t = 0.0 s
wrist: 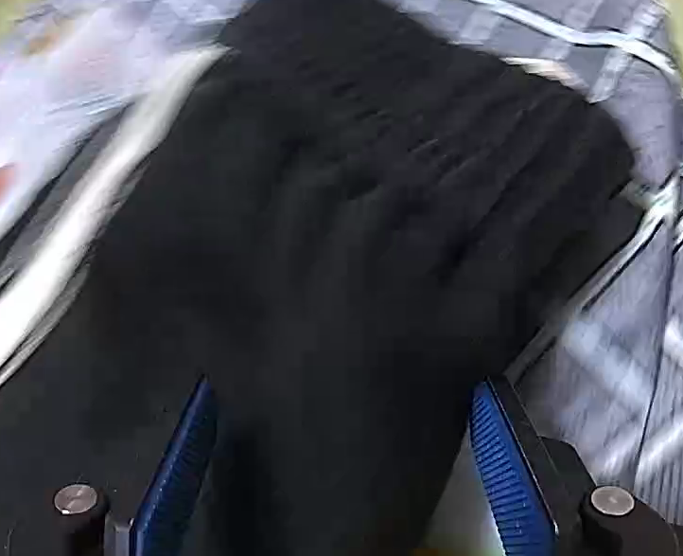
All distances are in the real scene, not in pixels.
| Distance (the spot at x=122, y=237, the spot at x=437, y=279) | 3.8 inches. |
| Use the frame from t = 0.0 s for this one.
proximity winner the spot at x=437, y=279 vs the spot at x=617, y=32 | The spot at x=437, y=279. |
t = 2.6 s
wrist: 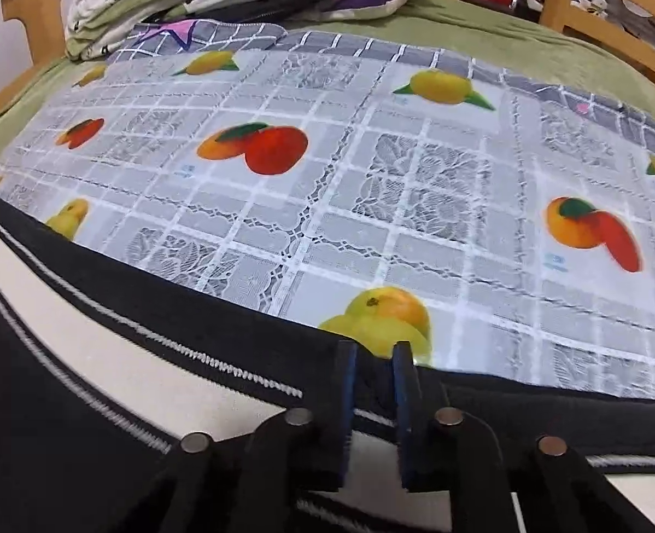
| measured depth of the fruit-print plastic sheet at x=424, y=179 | 7.7 inches. |
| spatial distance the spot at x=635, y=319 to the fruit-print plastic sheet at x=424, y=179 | 6.3 inches. |
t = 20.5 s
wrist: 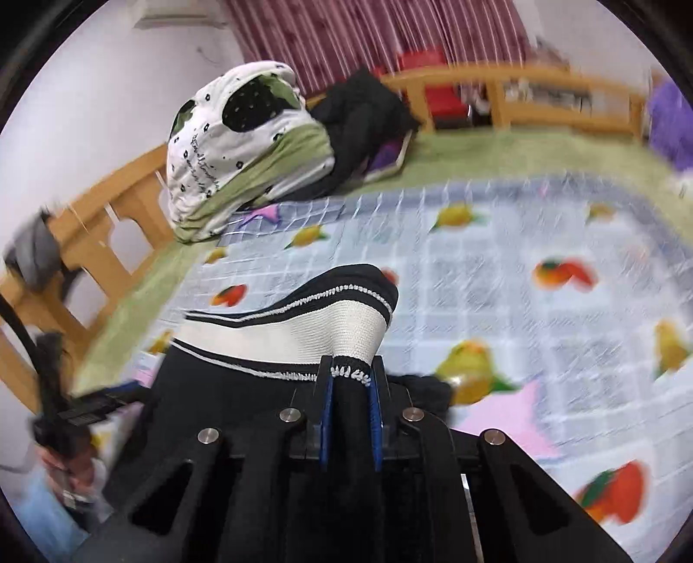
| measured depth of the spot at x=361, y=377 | 4.3 inches. |
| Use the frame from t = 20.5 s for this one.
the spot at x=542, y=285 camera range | 9.1 inches. |
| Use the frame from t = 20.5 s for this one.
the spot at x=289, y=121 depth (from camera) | 20.5 inches. |
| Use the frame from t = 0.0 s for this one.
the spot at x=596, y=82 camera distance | 6.6 inches. |
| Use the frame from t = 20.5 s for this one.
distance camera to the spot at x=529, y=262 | 10.1 inches. |
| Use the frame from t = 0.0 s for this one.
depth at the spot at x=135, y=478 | 3.3 inches. |
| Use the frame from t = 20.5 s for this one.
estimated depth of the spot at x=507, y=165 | 18.9 inches. |
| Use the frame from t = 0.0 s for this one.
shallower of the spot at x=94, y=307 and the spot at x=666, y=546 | The spot at x=666, y=546. |
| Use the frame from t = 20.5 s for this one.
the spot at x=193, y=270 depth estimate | 21.4 inches. |
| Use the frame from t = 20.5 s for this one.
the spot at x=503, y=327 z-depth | 8.8 inches. |
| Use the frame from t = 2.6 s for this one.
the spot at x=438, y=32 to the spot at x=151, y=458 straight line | 23.5 inches. |
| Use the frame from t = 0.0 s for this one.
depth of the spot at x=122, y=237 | 6.7 inches. |
